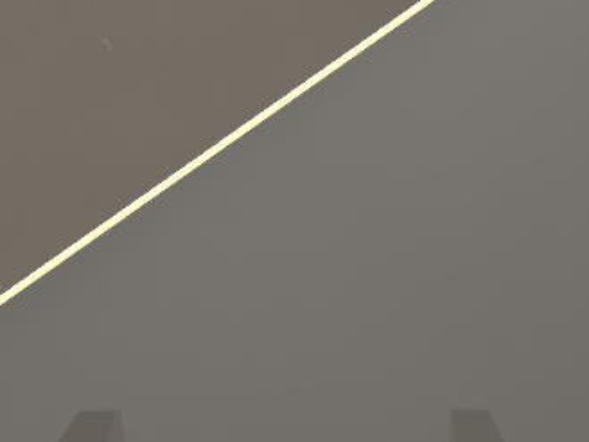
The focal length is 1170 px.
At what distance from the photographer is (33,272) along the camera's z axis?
0.20 metres

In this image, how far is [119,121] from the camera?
0.20 meters

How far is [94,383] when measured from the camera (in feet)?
0.73

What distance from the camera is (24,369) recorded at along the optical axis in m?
0.22

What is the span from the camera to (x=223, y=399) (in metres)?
0.23

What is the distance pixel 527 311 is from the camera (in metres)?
0.25

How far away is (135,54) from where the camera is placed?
0.641 feet
